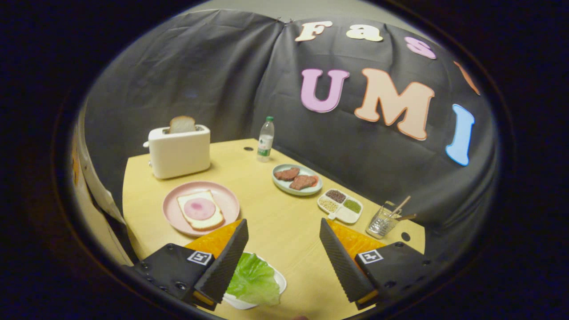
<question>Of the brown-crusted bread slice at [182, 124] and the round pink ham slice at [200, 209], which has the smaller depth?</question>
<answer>the round pink ham slice</answer>
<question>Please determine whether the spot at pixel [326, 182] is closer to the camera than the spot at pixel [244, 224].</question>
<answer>nope</answer>
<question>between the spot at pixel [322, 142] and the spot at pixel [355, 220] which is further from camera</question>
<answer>the spot at pixel [322, 142]</answer>
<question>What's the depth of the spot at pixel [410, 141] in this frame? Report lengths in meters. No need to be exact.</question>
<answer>0.43 m</answer>
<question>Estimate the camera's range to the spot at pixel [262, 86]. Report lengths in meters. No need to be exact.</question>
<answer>0.85 m</answer>
